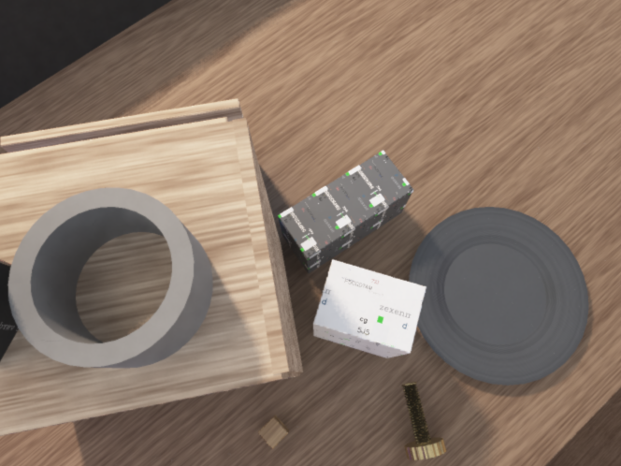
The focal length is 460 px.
How far back from the lens is the box at column 345, row 211? Roughly is fine. Say it as you would aloud. Fifty-six centimetres
Please report the distance between the lens and the bolt at column 419, row 429. Roughly is fine. Say it as you would aloud. Fifty-four centimetres
Tell me the distance from the camera to the plate at column 499, row 296. Roughly is fine. Say it as you would aloud. Sixty-two centimetres
The plate at column 499, row 296 and the bolt at column 419, row 429: distance? Roughly is fine. Say it as you would aloud. Twenty-one centimetres
Compute the norm of the vector from the box at column 345, row 211 to the spot at pixel column 493, row 358. Roughly is fine. Say it as you would aloud. Twenty-seven centimetres
Between the spot at pixel column 545, row 183 and the spot at pixel column 391, row 188, what's closest to the camera? The spot at pixel column 391, row 188
What's the camera depth reading for the spot at pixel column 421, row 336? Roughly is fine. Say it as you would aloud. Sixty centimetres
